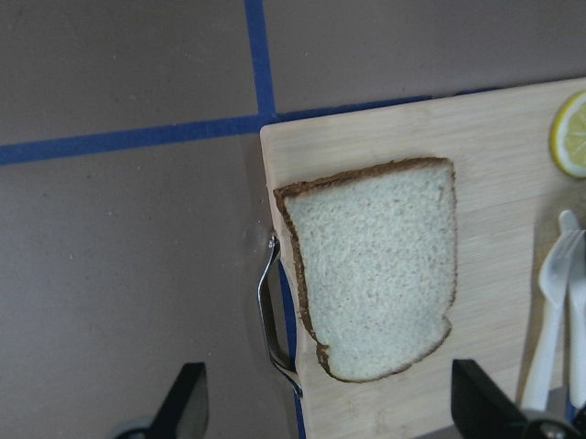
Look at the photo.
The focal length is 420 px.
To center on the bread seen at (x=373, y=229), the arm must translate right.
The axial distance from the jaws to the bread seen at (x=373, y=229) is 9.8 centimetres.
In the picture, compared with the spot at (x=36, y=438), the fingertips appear higher.
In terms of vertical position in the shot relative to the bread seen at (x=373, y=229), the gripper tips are further down.
